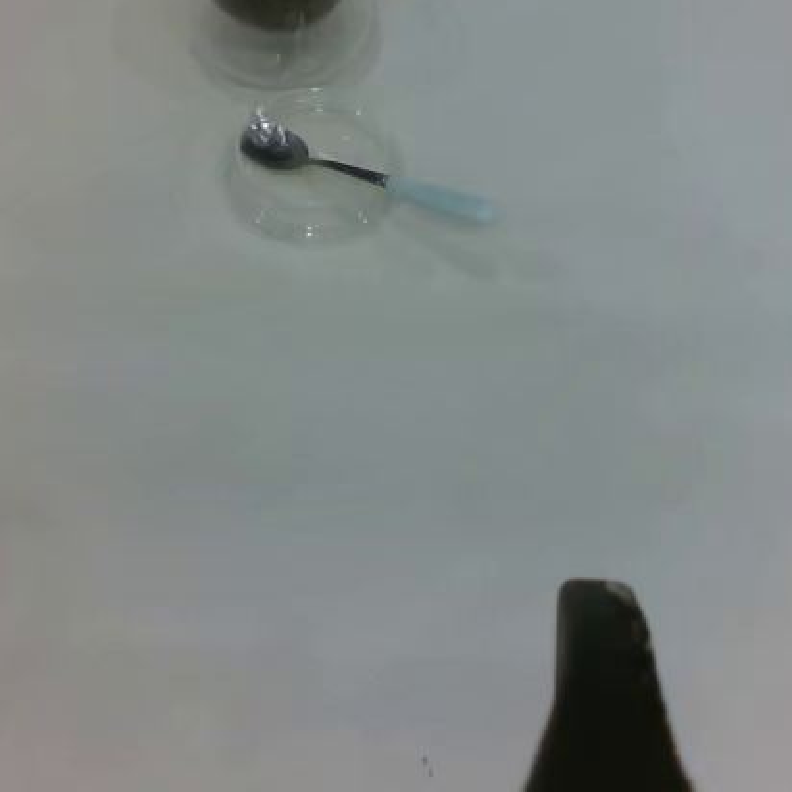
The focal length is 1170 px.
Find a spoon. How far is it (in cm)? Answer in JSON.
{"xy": [268, 143], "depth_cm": 57.9}
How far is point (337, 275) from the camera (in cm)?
54.7
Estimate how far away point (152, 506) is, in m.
0.486
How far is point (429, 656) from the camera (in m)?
0.459
